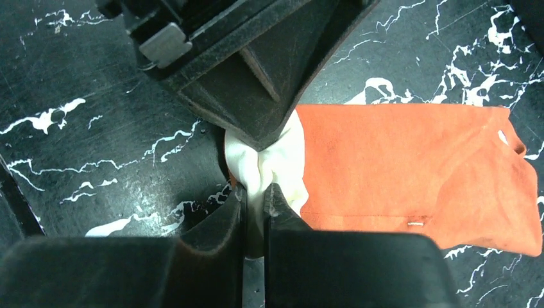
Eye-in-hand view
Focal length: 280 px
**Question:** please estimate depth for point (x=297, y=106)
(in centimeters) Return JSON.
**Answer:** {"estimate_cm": 16.5}

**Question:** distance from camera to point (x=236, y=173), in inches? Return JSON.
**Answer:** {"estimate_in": 5.6}

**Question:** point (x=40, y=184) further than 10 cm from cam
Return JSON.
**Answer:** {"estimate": true}

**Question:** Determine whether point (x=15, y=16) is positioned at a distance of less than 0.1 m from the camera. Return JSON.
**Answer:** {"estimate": false}

